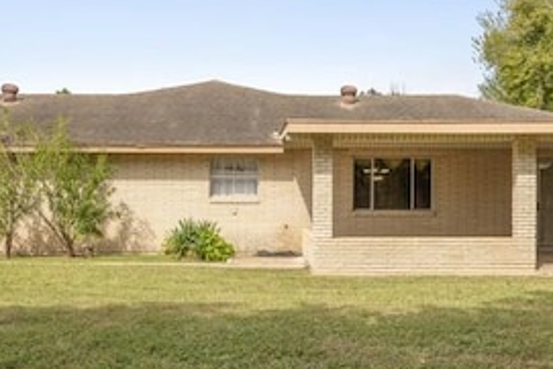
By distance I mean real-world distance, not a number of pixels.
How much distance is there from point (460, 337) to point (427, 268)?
650 cm

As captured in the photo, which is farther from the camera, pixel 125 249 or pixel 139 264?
pixel 125 249

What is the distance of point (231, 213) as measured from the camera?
17581 mm

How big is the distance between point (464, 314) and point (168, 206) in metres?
10.0

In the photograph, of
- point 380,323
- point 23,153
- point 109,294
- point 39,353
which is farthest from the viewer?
point 23,153

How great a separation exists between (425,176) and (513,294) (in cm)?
690

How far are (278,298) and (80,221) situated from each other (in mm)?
7537

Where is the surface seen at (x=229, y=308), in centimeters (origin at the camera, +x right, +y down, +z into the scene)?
(-54, 143, 914)

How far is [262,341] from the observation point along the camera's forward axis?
704 cm

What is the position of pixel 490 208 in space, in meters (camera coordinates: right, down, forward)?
(4.58, 0.53, 17.15)

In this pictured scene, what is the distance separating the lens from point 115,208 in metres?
17.5

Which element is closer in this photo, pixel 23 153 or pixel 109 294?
pixel 109 294

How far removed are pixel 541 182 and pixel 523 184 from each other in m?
4.82

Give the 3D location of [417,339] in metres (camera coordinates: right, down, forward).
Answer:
(1.26, 1.40, 7.17)

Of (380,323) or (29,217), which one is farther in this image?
(29,217)

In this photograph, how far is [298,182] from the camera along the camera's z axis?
58.1 feet

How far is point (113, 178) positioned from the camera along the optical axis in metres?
17.5

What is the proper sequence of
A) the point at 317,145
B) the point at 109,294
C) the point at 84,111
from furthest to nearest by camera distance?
the point at 84,111 > the point at 317,145 > the point at 109,294

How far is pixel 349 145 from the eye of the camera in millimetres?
15539

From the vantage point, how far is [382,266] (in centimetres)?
1365

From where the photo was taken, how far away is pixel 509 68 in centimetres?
3355

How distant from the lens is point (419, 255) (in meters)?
13.7

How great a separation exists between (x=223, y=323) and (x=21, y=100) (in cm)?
1469
